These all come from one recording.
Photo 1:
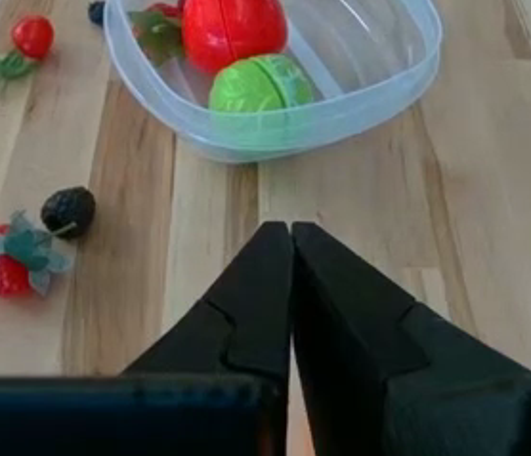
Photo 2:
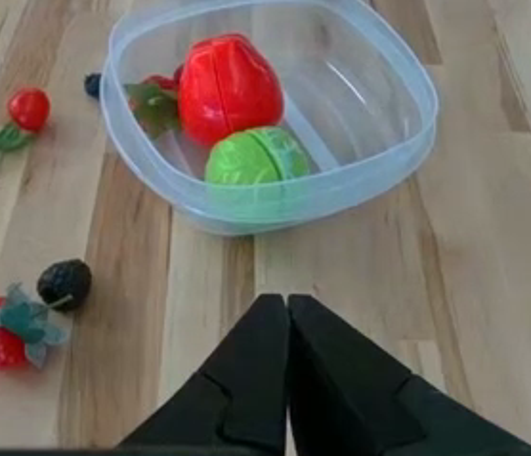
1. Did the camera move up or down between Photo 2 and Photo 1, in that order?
down
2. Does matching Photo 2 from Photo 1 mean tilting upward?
yes
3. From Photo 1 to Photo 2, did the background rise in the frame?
no
